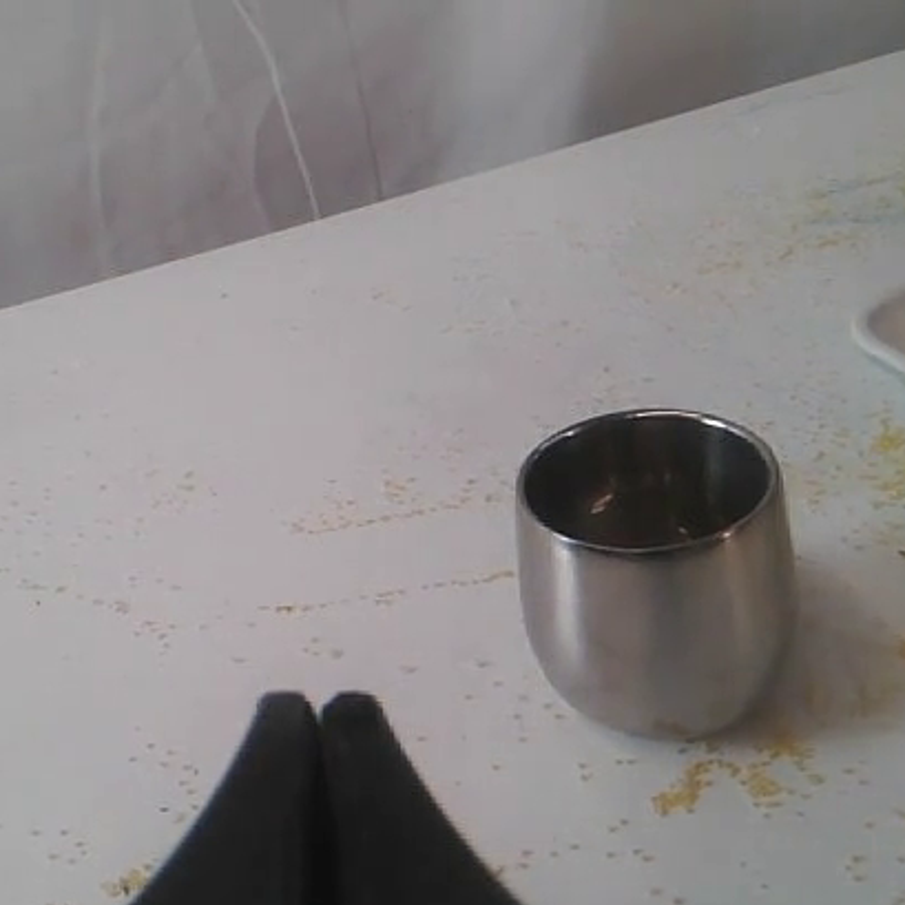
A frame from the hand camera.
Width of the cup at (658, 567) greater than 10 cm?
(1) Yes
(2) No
2
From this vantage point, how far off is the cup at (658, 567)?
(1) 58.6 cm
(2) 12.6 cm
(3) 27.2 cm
3
